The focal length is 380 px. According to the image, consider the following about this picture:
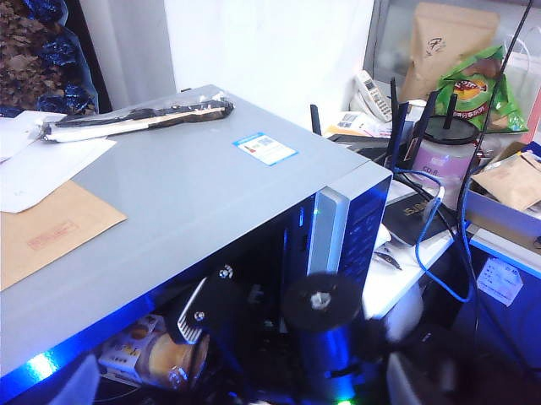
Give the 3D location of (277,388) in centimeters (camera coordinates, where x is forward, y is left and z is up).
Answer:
(30.2, 0.0, -14.5)

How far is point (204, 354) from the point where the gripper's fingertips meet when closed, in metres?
0.228

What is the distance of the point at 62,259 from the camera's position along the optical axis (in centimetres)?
28.1

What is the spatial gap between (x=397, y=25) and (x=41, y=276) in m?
1.152

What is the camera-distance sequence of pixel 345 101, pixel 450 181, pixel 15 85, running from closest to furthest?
pixel 15 85 → pixel 450 181 → pixel 345 101

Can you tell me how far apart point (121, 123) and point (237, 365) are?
11.55 inches

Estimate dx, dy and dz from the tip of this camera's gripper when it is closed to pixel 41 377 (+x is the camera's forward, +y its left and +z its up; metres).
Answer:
(0.134, 0.131, -0.066)

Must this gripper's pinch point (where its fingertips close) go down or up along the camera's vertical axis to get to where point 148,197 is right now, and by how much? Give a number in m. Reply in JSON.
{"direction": "up", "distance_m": 0.044}

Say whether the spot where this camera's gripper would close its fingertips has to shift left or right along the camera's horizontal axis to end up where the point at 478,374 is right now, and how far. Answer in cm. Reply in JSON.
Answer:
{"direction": "right", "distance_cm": 14.7}

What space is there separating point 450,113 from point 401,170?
0.206m

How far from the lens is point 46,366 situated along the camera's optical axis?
22.9 cm

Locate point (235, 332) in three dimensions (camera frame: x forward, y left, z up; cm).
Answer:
(30.7, 3.4, -10.3)

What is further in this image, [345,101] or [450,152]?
[345,101]

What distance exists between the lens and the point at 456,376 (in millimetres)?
263

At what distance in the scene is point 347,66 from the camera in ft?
3.313

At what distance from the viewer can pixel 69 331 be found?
0.772ft

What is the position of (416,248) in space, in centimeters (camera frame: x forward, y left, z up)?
(65.4, -23.5, -7.7)

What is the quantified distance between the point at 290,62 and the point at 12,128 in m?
0.580

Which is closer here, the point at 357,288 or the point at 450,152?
the point at 357,288

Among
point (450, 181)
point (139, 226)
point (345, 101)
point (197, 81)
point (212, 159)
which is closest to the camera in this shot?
point (139, 226)

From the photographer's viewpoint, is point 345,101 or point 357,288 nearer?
point 357,288

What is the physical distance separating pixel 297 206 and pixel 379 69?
1.016 meters

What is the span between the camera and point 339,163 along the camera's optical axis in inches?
15.93

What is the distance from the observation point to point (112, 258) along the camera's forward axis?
0.932ft

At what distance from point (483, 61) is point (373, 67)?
41.9 cm

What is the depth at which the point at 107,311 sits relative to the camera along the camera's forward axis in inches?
9.74

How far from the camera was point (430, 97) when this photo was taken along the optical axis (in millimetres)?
780
